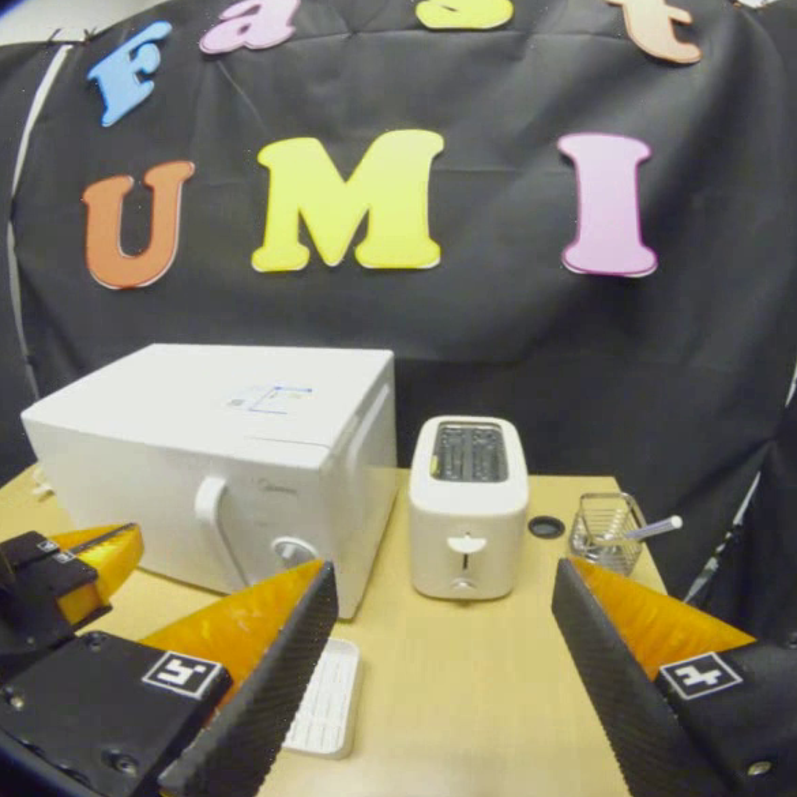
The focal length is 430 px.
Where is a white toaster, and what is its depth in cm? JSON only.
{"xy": [466, 465], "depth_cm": 49.0}
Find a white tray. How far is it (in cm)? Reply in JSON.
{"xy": [322, 710], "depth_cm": 28.5}
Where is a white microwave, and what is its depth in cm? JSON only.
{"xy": [218, 444], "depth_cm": 32.8}
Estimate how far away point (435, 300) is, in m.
0.754
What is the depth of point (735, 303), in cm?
66.5
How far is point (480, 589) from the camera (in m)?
0.447
